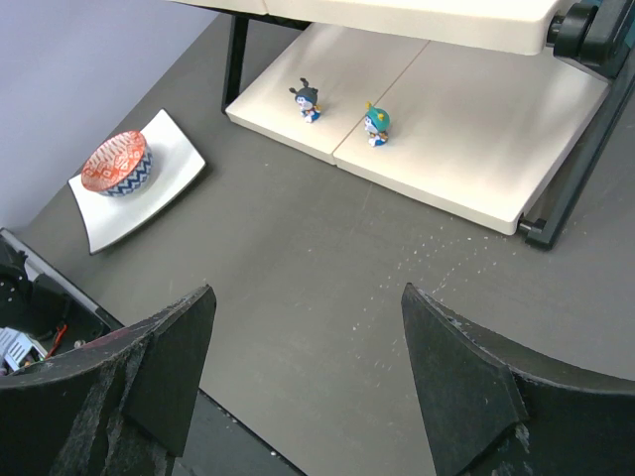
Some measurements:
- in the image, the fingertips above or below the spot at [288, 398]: above
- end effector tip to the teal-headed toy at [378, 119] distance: 333mm
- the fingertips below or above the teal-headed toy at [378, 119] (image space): below
